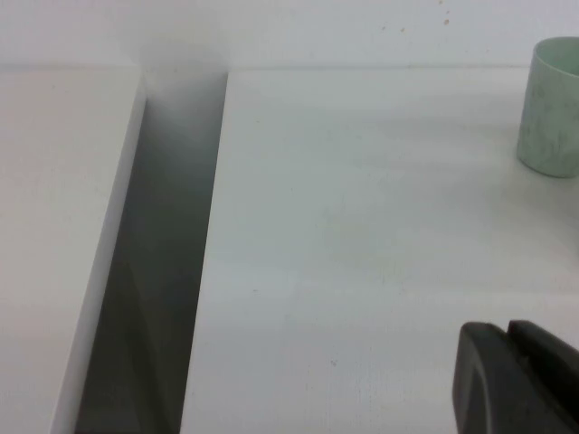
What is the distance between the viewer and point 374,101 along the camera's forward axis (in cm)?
53.0

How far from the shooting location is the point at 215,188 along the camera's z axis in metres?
0.423

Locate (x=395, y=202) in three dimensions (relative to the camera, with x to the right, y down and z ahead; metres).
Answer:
(0.082, -0.016, 0.408)

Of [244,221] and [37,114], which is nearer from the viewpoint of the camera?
[244,221]

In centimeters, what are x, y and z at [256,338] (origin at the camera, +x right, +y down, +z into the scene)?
(-1.7, 6.6, 31.3)

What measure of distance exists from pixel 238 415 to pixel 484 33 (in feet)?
1.557

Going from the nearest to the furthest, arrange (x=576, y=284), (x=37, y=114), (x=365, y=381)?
(x=365, y=381) → (x=576, y=284) → (x=37, y=114)

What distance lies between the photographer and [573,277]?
34.6cm

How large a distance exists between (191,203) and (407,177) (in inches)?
14.07

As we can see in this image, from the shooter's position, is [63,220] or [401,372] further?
[63,220]

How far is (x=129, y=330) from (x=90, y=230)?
40.0cm

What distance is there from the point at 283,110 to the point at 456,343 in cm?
28.8

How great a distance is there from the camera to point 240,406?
0.921 feet

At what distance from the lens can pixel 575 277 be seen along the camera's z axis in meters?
0.346

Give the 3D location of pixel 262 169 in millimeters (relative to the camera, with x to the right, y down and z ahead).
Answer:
(-19, -45, 443)

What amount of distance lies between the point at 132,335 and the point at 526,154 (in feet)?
1.845

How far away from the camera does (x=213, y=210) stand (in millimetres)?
401

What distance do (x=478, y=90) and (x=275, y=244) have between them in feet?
0.989

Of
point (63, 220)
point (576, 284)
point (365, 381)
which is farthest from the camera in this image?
point (63, 220)

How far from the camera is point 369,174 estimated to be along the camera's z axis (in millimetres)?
436

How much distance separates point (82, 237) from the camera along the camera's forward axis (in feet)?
1.253

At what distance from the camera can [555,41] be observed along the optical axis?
42.2 centimetres

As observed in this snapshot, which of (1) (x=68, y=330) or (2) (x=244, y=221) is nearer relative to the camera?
(1) (x=68, y=330)
